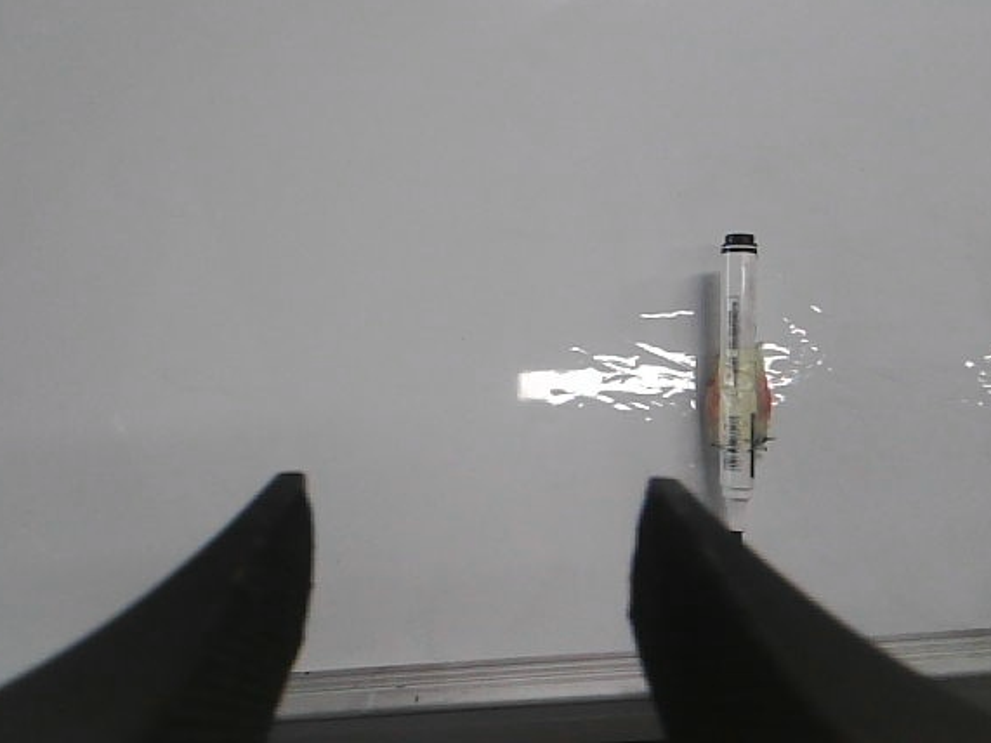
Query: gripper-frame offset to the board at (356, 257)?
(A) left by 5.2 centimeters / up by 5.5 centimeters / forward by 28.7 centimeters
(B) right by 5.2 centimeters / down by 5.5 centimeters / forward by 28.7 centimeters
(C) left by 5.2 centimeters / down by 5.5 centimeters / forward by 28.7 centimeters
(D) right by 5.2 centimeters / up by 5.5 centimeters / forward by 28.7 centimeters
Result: (C) left by 5.2 centimeters / down by 5.5 centimeters / forward by 28.7 centimeters
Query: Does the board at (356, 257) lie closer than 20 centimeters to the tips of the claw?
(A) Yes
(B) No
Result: (B) No
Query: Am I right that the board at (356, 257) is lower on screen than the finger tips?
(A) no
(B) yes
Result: (A) no
